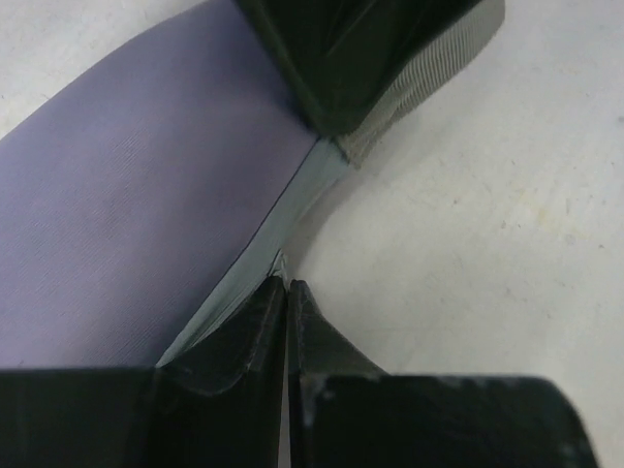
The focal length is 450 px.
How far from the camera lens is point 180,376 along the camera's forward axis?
7.0cm

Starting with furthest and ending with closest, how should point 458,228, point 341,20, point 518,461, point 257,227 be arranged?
point 458,228 → point 257,227 → point 341,20 → point 518,461

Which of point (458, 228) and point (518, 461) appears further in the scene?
point (458, 228)

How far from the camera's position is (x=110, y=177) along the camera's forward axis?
3.92 inches

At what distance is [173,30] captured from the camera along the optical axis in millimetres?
109

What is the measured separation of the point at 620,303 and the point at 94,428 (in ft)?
0.57

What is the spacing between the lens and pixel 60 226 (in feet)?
0.32

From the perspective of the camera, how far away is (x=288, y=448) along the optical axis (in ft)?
0.18

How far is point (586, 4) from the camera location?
7.34 inches

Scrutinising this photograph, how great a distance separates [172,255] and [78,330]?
0.082ft

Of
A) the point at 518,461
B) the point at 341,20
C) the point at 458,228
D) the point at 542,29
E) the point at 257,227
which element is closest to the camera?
the point at 518,461

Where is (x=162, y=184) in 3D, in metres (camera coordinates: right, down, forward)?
(-0.034, -0.011, 0.101)

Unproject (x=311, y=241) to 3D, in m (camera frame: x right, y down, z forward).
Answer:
(0.000, 0.003, 0.158)

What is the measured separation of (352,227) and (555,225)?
73mm

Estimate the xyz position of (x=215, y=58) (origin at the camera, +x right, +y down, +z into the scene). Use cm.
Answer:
(-2.3, -4.2, 10.6)

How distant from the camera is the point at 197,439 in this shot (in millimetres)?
49

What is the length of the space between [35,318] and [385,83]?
95 millimetres

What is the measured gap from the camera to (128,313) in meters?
0.10

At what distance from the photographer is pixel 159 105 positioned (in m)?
0.10

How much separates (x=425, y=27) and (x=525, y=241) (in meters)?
0.10

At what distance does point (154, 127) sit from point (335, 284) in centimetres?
8.1

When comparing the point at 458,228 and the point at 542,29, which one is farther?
the point at 542,29

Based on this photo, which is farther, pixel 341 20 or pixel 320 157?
pixel 320 157
